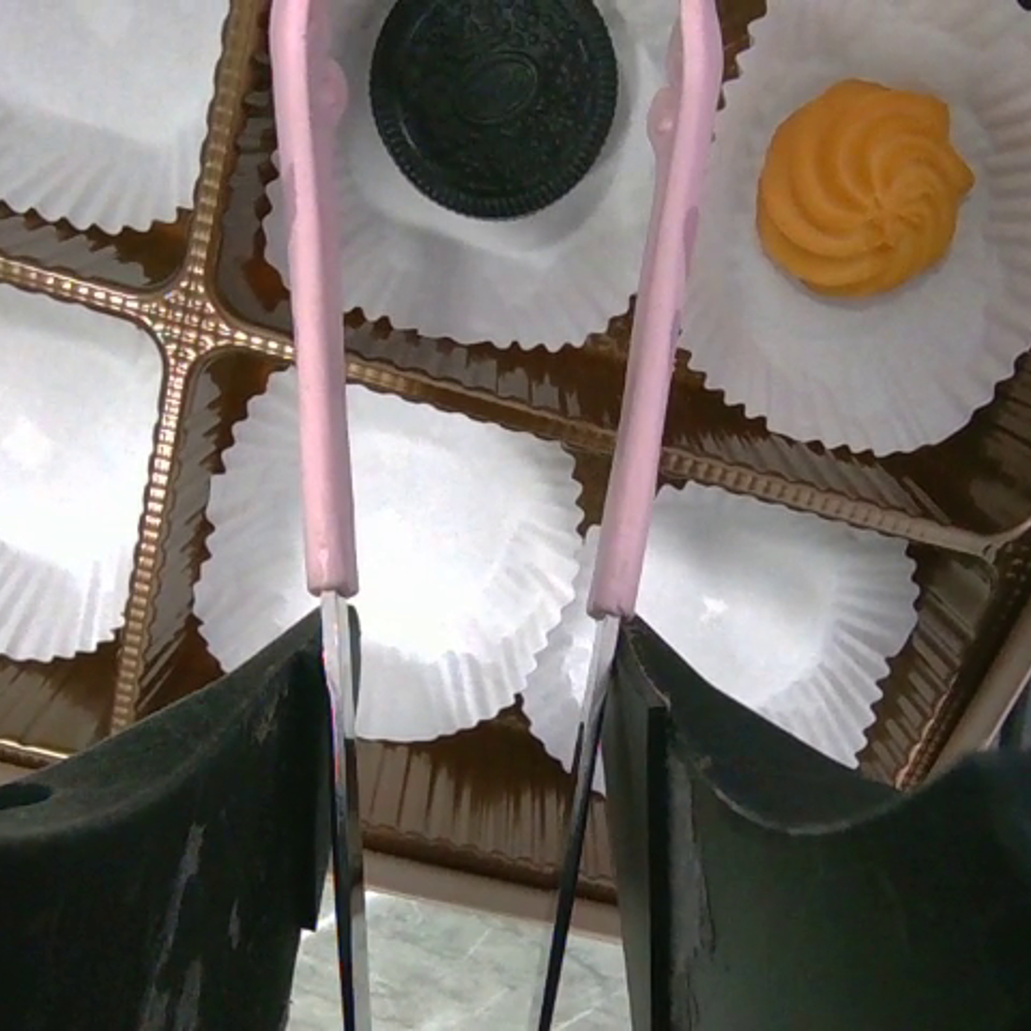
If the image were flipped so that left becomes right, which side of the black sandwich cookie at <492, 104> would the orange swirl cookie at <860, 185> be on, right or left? left
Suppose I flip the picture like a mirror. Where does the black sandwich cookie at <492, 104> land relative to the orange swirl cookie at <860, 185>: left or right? right
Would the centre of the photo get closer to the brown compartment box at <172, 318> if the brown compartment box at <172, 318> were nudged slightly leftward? no
